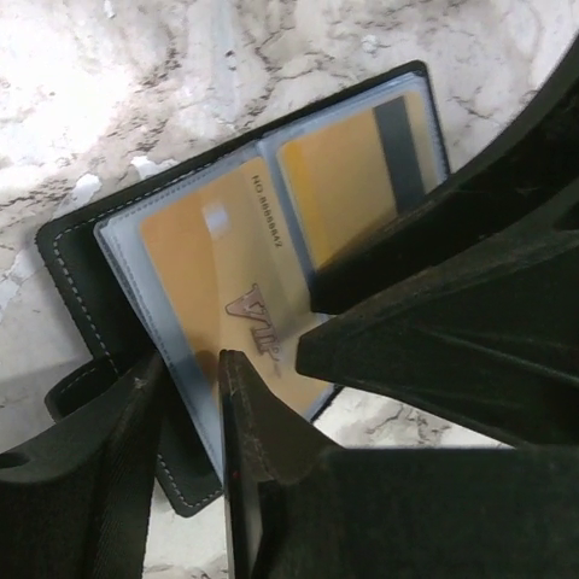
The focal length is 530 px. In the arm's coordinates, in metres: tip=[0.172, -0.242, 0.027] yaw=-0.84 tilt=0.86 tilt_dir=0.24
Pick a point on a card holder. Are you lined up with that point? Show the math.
Card holder: at (115, 334)
Going straight down, the gripper lands at: (185, 358)
Gap right in the image ~ -0.019 m
Gap up in the image ~ 0.007 m
Image right, in the arm's axes = (cos(yaw), sin(yaw)) = (cos(-0.84), sin(-0.84)) = (0.667, -0.745)
Image up, in the arm's axes = (-sin(yaw), cos(yaw)) = (0.745, 0.667)
Move = gap right * image right + gap up * image up = -0.019 * (0.667, -0.745) + 0.007 * (0.745, 0.667) = (-0.007, 0.019) m
New position = tip + move = (0.172, -0.242) + (-0.007, 0.019) = (0.165, -0.223) m
Distance to move = sqrt((-0.007)**2 + 0.019**2) = 0.02025 m
Lined up (within 0.02 m)? 0.02025 >= 0.02, so no
